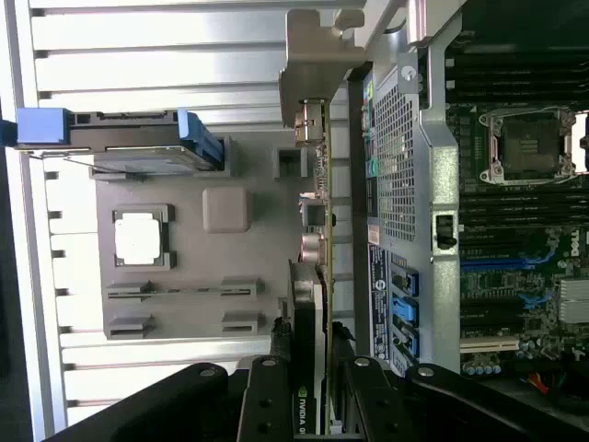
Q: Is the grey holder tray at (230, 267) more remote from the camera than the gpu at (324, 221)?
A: Yes.
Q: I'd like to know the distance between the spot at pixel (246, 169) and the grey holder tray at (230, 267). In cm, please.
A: About 7.8cm.
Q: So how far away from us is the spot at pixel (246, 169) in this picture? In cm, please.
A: About 28.2cm.
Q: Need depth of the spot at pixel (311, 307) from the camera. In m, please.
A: About 0.134m.
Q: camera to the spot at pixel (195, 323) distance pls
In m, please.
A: About 0.287m.
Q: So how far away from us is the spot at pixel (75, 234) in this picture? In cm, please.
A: About 28.0cm.
